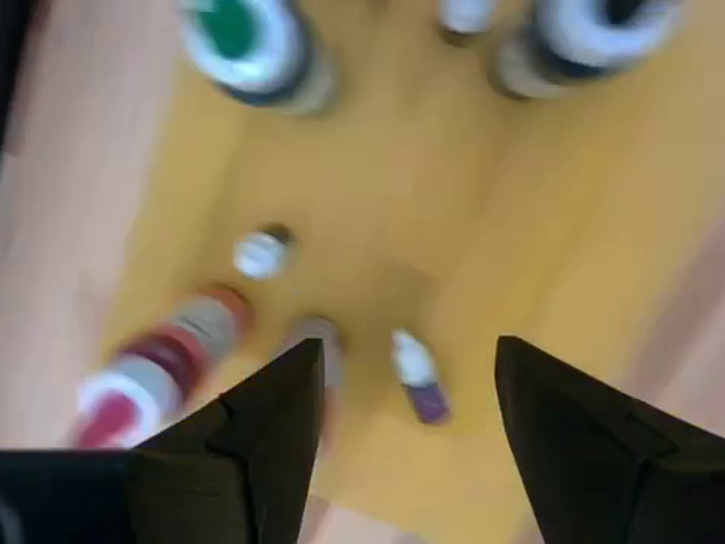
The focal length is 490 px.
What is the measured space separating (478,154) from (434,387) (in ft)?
0.364

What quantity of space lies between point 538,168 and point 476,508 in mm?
187

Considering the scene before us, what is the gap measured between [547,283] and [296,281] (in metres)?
0.122

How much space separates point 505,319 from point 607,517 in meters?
0.181

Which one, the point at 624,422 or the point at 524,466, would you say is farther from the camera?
the point at 524,466

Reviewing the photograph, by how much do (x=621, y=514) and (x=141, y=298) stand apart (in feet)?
0.787

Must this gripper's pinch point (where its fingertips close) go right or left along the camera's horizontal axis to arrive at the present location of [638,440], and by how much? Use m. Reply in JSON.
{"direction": "right", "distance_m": 0.023}

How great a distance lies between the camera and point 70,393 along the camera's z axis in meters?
0.269

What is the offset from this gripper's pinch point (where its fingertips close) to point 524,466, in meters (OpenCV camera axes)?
(0.018, 0.016, -0.020)

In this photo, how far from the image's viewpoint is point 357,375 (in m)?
0.254

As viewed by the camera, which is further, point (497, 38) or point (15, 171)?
point (15, 171)

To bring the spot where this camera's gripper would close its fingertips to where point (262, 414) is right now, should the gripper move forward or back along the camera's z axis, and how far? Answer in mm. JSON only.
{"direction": "back", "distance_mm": 39}

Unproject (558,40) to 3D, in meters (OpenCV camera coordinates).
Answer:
(0.052, -0.061, 0.128)

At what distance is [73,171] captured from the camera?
0.773ft

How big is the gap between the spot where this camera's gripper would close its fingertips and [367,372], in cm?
14.8

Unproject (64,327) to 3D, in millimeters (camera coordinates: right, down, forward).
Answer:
(-157, 29, 258)

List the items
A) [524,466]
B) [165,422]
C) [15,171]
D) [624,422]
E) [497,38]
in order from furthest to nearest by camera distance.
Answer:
[15,171] > [497,38] > [165,422] > [524,466] > [624,422]

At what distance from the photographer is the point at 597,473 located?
66 mm

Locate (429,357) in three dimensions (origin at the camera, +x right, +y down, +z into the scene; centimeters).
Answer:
(3.4, 4.3, 24.8)

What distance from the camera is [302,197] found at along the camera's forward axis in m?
0.231

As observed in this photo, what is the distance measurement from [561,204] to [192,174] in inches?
6.80

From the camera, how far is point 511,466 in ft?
0.863

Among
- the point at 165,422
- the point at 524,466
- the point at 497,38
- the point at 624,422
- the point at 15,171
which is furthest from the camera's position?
the point at 15,171

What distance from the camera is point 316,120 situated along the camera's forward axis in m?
0.222

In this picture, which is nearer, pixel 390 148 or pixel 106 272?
pixel 390 148

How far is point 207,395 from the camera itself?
26.2 centimetres

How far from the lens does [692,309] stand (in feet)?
0.768
